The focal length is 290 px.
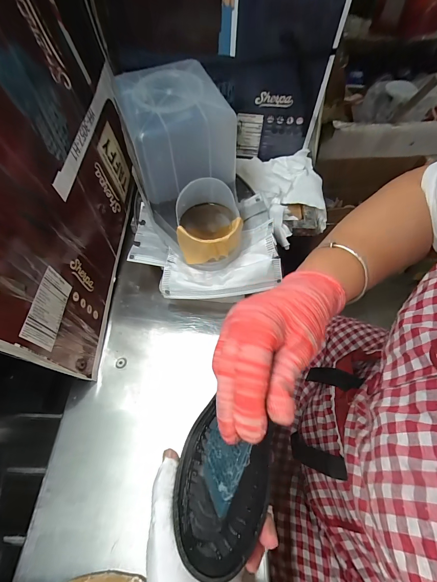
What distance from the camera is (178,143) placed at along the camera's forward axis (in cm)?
36.0

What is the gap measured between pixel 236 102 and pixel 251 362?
0.455 meters

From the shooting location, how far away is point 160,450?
325mm

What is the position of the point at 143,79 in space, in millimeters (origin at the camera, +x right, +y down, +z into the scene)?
(-100, -284, 387)

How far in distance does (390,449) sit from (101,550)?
0.940 feet

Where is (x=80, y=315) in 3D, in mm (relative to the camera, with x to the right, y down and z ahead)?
(-173, 31, 363)

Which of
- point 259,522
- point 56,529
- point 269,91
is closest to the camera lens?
point 259,522

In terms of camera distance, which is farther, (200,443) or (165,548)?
(200,443)

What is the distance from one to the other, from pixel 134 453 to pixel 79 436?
0.072 metres

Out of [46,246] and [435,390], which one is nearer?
[435,390]

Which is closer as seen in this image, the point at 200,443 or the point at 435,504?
the point at 435,504

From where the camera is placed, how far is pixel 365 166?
1141 millimetres

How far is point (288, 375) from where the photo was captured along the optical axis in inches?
7.81

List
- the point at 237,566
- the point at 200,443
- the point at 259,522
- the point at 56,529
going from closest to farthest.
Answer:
the point at 237,566 < the point at 259,522 < the point at 200,443 < the point at 56,529

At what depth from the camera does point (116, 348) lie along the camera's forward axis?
40.6 centimetres

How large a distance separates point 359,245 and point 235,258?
6.79 inches

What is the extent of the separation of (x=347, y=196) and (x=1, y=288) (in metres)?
1.302

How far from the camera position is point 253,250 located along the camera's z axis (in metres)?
0.417

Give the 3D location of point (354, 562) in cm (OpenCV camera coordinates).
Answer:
(14.9, 29.7, 31.7)

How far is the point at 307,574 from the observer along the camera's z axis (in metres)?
0.359

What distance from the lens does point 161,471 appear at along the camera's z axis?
0.229 meters

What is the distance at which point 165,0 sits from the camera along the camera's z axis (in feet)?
1.414

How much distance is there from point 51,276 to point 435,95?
4.946ft
